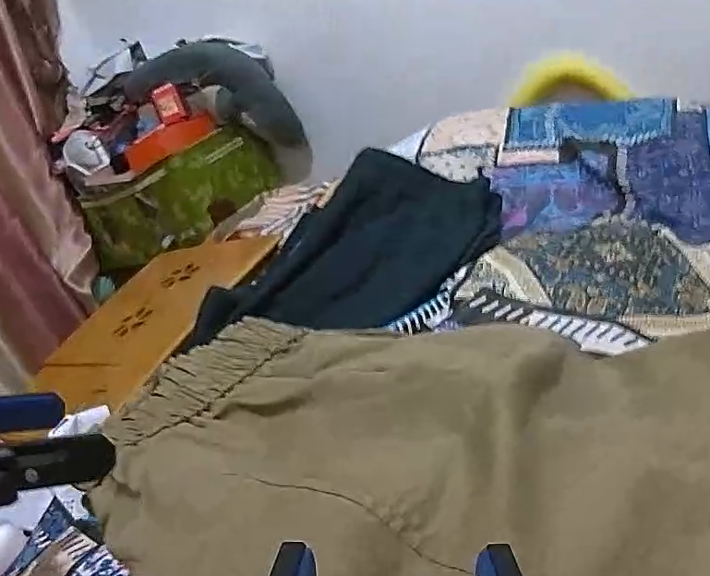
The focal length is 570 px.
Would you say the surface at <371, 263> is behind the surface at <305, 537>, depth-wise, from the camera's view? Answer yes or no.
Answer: Yes.
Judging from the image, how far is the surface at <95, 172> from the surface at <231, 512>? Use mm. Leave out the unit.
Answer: 1812
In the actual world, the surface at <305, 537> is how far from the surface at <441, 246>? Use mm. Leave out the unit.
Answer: 408
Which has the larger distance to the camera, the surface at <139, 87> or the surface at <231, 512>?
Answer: surface at <139, 87>
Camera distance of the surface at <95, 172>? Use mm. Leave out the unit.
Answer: 1749
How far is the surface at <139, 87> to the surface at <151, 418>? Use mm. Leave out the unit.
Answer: 1757
